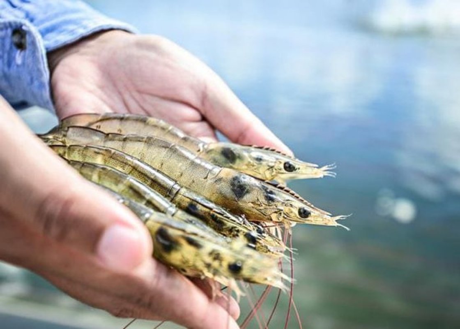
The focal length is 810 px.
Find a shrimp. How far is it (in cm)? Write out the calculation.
Location: (209, 177)
Edges: (54, 131), (342, 225)
Apparent size = √((342 - 54)² + (225 - 131)²) = 303 px
True size ≈ 14.5 cm
Depth = focal length · true size / apparent size = 810 · 14.5 / 303 = 38.8 cm
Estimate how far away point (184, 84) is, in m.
0.452
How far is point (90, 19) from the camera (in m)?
0.476
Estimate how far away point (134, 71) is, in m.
0.460
